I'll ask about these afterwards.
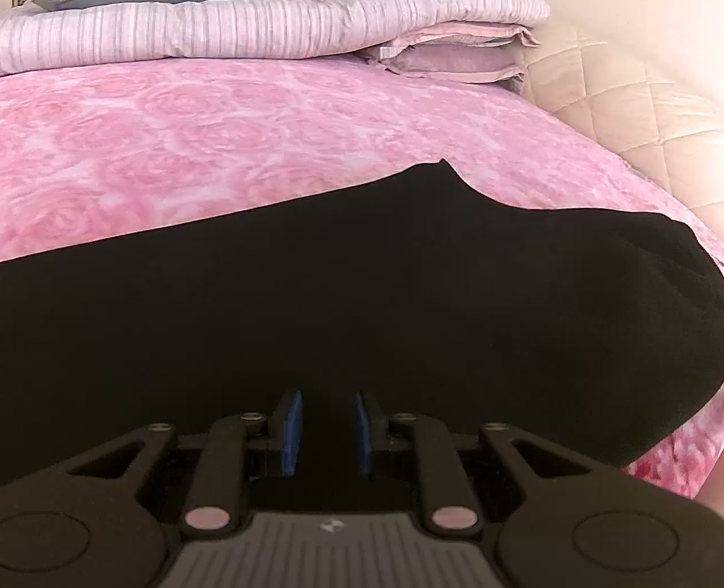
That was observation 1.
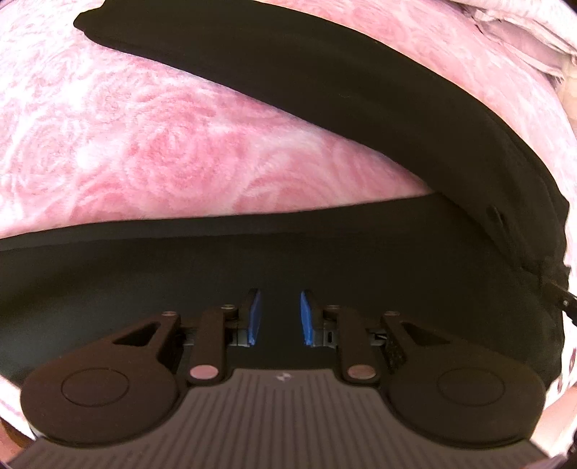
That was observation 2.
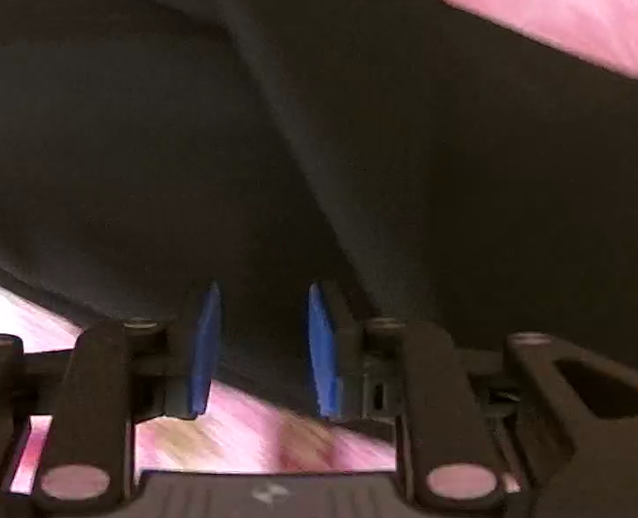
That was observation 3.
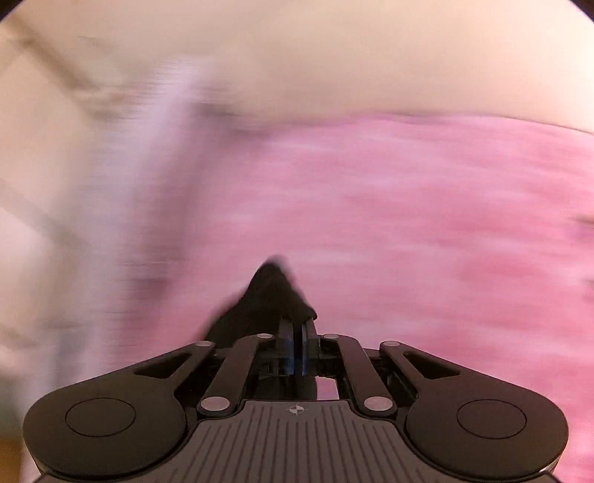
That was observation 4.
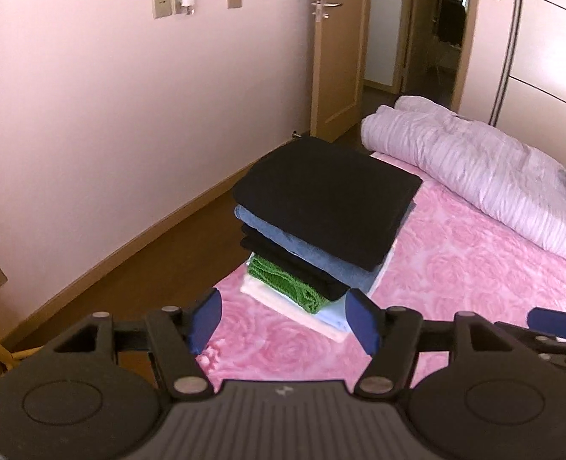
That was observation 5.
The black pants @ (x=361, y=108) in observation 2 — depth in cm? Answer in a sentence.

The black pants @ (x=361, y=108) in observation 2 is at a depth of 23.7cm.

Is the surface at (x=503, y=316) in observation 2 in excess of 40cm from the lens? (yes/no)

No

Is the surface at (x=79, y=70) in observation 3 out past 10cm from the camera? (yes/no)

Yes

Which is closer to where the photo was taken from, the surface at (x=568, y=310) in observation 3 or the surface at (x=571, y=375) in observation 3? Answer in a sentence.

Of the surface at (x=568, y=310) in observation 3 and the surface at (x=571, y=375) in observation 3, the shallower in depth is the surface at (x=571, y=375) in observation 3.

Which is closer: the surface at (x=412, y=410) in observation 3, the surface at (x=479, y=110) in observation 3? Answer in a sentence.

Between the surface at (x=412, y=410) in observation 3 and the surface at (x=479, y=110) in observation 3, the one closer to the camera is the surface at (x=412, y=410) in observation 3.

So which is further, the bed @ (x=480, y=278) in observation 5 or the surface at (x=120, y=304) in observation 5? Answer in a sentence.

Between the surface at (x=120, y=304) in observation 5 and the bed @ (x=480, y=278) in observation 5, the one that lies farther from the camera is the surface at (x=120, y=304) in observation 5.

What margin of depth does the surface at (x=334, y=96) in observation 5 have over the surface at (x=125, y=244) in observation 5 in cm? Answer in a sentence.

The depth of the surface at (x=334, y=96) in observation 5 exceeds that of the surface at (x=125, y=244) in observation 5 by 57.8cm.

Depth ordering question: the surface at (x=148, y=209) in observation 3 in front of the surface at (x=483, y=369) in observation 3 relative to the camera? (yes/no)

No

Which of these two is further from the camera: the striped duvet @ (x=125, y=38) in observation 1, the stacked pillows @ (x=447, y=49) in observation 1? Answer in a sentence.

Ranking the striped duvet @ (x=125, y=38) in observation 1 and the stacked pillows @ (x=447, y=49) in observation 1 by depth, the farther comes out as the stacked pillows.

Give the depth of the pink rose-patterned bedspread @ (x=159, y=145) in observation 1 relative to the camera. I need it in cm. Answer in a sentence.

The depth at the pink rose-patterned bedspread @ (x=159, y=145) in observation 1 is 35.9cm.

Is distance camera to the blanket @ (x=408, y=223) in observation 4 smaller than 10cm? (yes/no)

No

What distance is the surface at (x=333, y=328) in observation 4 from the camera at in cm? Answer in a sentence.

The photo places the surface at (x=333, y=328) in observation 4 at a depth of 31.5cm.

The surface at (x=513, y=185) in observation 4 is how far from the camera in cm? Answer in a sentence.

Looking through the camera, the surface at (x=513, y=185) in observation 4 is about 26.7cm away.

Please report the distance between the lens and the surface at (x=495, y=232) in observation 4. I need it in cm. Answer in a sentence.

The surface at (x=495, y=232) in observation 4 has a depth from the camera of 25.5cm.

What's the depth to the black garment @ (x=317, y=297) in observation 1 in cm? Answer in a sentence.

Relative to the camera, the black garment @ (x=317, y=297) in observation 1 sits at a depth of 22.0cm.

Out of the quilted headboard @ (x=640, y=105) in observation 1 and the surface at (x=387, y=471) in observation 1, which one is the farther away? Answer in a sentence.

Of the quilted headboard @ (x=640, y=105) in observation 1 and the surface at (x=387, y=471) in observation 1, the more distant from the viewpoint is the quilted headboard @ (x=640, y=105) in observation 1.

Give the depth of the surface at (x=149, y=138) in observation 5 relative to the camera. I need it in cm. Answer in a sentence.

The surface at (x=149, y=138) in observation 5 has a depth from the camera of 126.1cm.

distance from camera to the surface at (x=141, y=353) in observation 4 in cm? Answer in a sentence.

The camera is separated from the surface at (x=141, y=353) in observation 4 by 50.1cm.

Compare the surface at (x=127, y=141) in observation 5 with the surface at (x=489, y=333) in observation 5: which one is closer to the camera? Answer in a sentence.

Of the two, the surface at (x=127, y=141) in observation 5 and the surface at (x=489, y=333) in observation 5, the one nearest the camera is the surface at (x=489, y=333) in observation 5.

